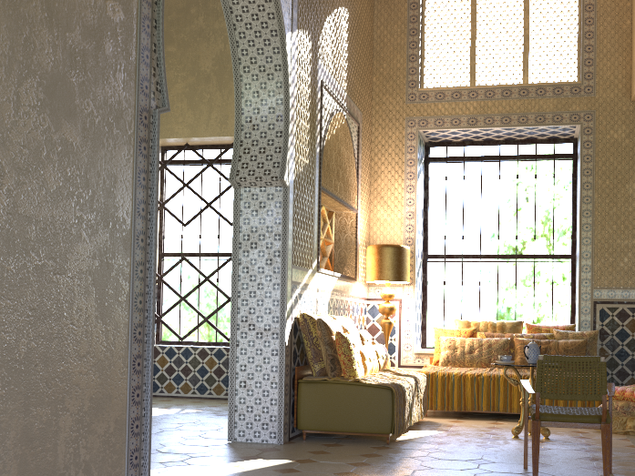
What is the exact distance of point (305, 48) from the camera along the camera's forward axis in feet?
35.0

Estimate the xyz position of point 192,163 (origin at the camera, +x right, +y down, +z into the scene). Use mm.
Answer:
(-2473, -1470, 16343)

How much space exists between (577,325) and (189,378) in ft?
23.6

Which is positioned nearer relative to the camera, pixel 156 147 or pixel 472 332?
pixel 156 147

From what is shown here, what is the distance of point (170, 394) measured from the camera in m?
15.3

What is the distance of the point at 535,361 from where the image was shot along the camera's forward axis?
1053 centimetres

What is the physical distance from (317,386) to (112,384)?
4.38m

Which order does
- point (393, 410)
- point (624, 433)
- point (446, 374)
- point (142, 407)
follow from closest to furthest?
point (142, 407) < point (393, 410) < point (624, 433) < point (446, 374)

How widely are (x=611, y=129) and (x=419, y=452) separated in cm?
743

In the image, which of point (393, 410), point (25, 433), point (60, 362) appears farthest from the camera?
point (393, 410)

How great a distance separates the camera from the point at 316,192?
11.1m

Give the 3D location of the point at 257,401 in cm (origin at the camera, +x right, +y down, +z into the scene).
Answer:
(-72, 197, 963)

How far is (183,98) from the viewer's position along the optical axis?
1587 cm

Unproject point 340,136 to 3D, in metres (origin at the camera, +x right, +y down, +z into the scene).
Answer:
(0.35, -1.53, 12.46)

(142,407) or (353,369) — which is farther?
(353,369)

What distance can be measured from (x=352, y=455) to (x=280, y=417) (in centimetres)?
112

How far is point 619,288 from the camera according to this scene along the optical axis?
13378 mm

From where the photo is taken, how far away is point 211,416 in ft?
40.5

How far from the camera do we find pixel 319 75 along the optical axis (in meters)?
11.3

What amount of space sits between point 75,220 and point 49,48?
1.08 m

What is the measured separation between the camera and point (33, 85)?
4.99 meters

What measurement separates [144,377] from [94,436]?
0.80 metres

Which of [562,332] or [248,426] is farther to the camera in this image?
[562,332]
